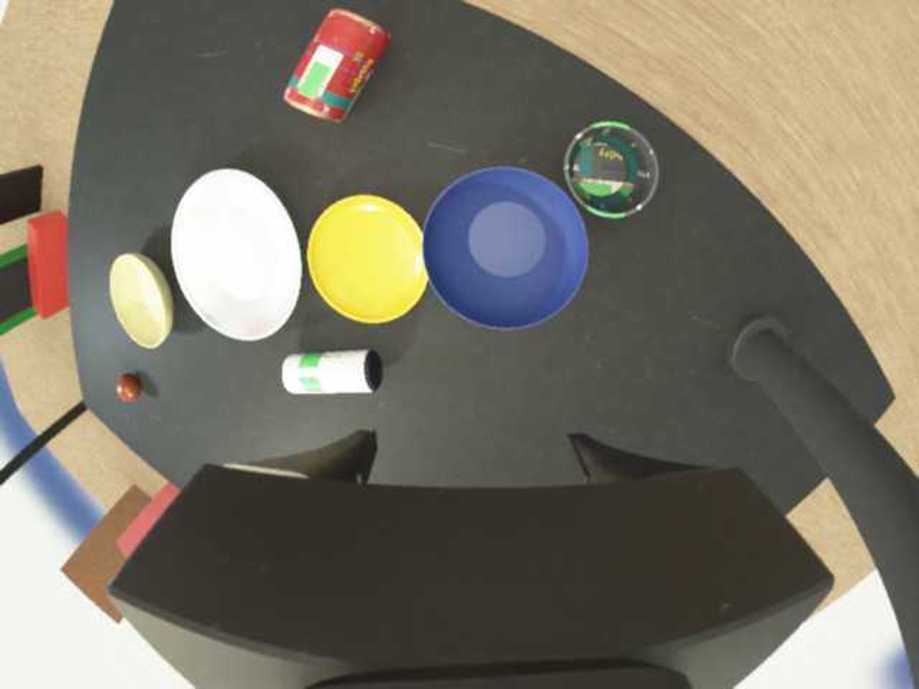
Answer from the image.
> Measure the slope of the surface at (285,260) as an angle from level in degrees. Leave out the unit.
24
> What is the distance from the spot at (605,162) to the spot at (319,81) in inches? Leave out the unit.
11.8
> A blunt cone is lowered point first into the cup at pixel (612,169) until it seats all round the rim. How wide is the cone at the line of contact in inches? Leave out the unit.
3.3
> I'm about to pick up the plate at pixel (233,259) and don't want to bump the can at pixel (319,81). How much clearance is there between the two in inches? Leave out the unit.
4.1
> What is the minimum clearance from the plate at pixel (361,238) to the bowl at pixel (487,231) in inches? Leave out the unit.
0.8
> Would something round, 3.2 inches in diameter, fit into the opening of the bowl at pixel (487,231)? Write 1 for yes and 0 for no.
1
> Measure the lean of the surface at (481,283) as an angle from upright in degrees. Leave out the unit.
49
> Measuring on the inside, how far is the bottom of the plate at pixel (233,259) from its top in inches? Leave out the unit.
1.1
